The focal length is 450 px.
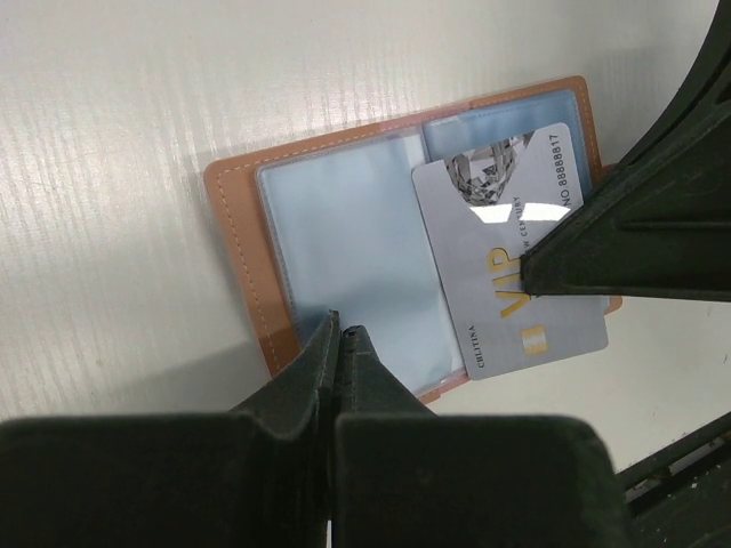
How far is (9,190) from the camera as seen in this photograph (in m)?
0.115

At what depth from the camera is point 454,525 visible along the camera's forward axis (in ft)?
0.095

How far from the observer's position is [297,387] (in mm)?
90

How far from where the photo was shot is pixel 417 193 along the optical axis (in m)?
0.156

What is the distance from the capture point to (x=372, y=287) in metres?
0.155

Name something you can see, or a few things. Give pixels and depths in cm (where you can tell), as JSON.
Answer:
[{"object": "clear blue sleeve page", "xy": [343, 251]}, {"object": "tan-brown leather fold-over card holder", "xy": [232, 234], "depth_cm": 13.8}]

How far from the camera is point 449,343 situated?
0.555ft

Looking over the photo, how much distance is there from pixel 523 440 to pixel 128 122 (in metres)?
0.133

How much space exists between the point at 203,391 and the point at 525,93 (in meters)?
0.162

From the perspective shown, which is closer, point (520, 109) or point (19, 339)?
point (19, 339)

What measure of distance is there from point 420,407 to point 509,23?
162 mm

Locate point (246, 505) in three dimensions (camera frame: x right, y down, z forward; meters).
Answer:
(-0.011, 0.020, 0.039)

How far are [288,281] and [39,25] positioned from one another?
0.093 m

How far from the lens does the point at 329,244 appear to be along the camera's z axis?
0.147 metres

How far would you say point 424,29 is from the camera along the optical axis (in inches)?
6.28

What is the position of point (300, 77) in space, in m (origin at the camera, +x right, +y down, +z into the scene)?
(-0.022, -0.065, 0.143)

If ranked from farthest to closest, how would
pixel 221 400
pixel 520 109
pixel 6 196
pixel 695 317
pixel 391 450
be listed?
pixel 695 317 > pixel 520 109 > pixel 221 400 > pixel 6 196 > pixel 391 450

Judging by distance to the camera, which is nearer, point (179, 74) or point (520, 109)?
point (179, 74)
